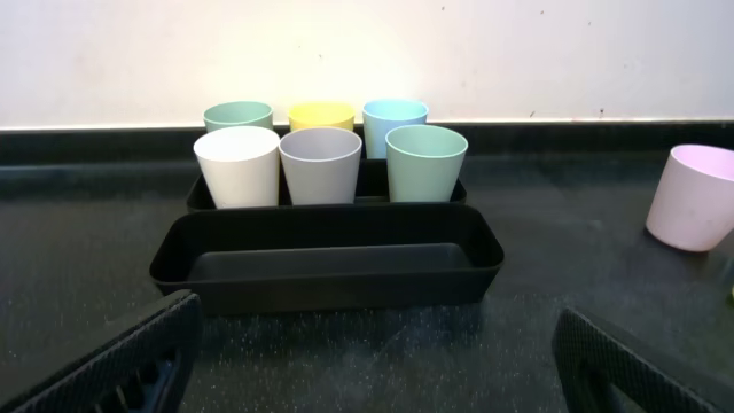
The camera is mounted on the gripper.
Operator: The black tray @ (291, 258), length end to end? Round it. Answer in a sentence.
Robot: The span of the black tray @ (291, 258) along its longest direction is 0.26 m.
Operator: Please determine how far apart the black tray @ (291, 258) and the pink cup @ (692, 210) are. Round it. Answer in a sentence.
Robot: The vector from the black tray @ (291, 258) to the pink cup @ (692, 210) has a length of 0.37 m.
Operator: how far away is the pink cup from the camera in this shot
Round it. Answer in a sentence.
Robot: The pink cup has a depth from the camera of 0.34 m.
